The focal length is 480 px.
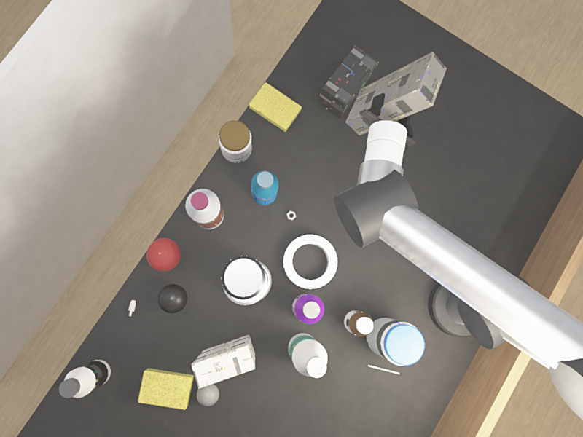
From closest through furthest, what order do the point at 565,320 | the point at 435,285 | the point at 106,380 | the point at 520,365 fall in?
the point at 565,320
the point at 520,365
the point at 106,380
the point at 435,285

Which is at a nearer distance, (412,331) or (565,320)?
(565,320)

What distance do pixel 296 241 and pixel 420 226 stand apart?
12.67 inches

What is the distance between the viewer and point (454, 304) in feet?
3.019

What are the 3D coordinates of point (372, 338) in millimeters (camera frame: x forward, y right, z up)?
(926, 157, -233)

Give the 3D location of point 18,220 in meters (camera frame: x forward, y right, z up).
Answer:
(1.185, -0.680, -0.005)

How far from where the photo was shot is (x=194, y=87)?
1.736m

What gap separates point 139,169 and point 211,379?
3.706ft

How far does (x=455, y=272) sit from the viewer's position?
67.4 cm

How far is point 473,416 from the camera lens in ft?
2.834

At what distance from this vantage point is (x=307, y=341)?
2.721 ft

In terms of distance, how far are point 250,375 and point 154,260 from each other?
298 millimetres

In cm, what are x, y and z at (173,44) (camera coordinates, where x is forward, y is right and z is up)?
(138.3, -34.5, 50.8)

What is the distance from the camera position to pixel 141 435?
3.018ft

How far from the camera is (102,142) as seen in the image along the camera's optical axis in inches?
52.92

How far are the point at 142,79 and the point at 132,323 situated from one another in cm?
72.5

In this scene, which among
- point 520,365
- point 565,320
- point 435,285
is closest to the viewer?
point 565,320

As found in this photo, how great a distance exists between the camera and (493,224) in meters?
1.030

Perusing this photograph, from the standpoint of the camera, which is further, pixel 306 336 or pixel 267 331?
pixel 267 331

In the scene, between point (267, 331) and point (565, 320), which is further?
point (267, 331)

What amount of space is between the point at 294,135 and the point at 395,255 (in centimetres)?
33.5

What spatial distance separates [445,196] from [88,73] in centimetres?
84.9

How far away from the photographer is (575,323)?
0.617 metres
